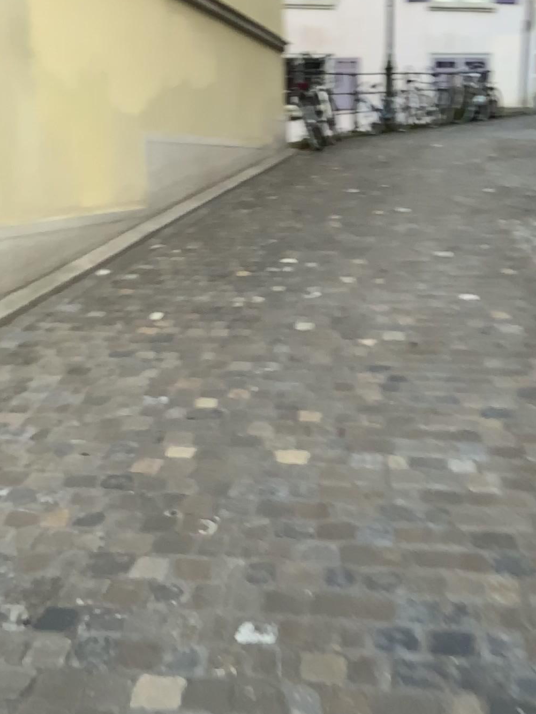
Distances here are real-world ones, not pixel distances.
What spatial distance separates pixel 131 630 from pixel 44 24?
3.88 m

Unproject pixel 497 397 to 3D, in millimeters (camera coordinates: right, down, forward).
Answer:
(838, 148, 3123)

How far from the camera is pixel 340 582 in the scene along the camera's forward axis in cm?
209

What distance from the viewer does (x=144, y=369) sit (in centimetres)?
346

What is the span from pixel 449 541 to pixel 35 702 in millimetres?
1088

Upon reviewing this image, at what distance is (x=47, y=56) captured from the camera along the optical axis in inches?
190

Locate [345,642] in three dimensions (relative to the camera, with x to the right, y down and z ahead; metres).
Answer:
(0.17, 0.62, 1.88)

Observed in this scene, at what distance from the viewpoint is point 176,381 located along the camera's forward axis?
334 centimetres

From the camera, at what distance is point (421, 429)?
289 centimetres

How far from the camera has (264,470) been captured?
2644 mm

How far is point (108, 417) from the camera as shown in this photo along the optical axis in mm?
3014

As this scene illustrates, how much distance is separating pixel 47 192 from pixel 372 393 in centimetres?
255

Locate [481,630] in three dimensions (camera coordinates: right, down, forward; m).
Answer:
(0.47, 0.61, 1.91)

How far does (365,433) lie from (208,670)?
1.22 meters

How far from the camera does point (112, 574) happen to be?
212cm

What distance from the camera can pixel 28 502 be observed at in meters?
2.47
